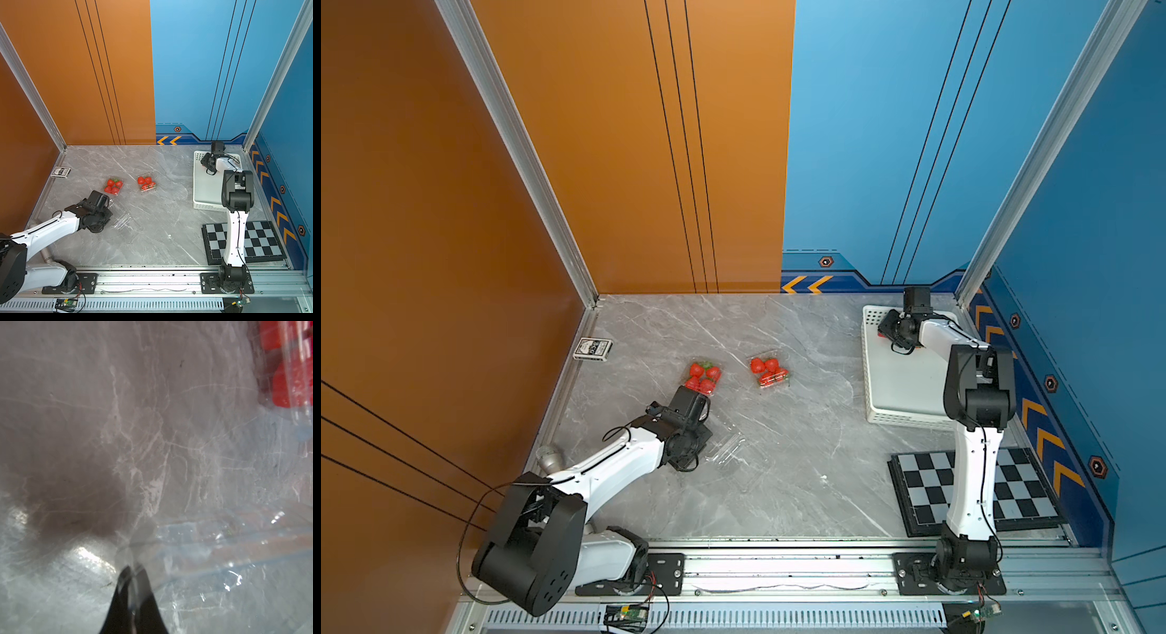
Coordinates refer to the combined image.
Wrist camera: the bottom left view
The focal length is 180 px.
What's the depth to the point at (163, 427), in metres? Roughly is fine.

Maybe 0.11 m.

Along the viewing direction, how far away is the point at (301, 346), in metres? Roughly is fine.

I'd say 0.10 m.

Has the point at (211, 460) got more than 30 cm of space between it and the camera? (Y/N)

N

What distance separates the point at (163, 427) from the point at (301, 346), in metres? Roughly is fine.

It comes to 0.08 m.

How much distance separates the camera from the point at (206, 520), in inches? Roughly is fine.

It's 6 in away.

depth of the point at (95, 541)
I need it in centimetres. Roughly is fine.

10 cm from the camera.

